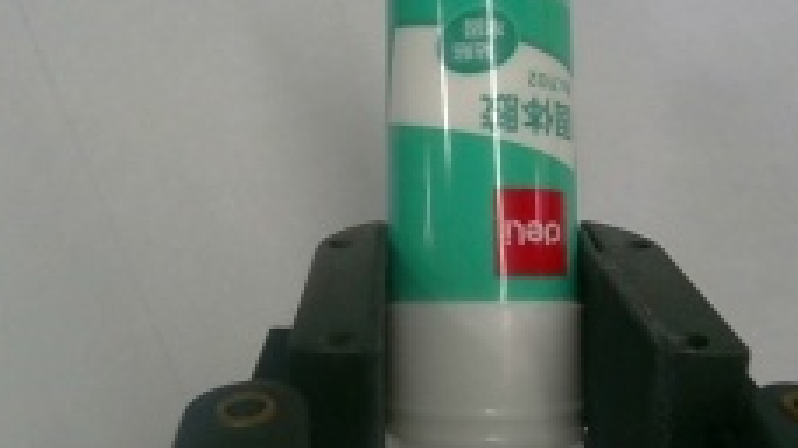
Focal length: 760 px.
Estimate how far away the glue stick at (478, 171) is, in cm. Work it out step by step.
Real size ≈ 1.9 cm
Edge pixels: (393, 171), (572, 171)
Size in pixels = 572 − 393 = 179 px
Depth = focal length × real size ÷ size in pixels = 760 × 1.9 ÷ 179 = 8.1 cm
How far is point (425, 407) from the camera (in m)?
0.08
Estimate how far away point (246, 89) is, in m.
0.20
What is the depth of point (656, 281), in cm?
7.9
